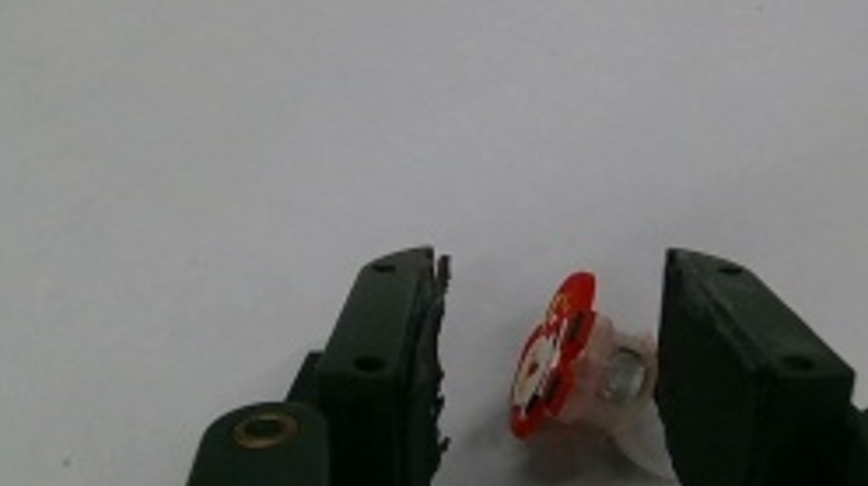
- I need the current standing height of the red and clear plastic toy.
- 0.018 meters
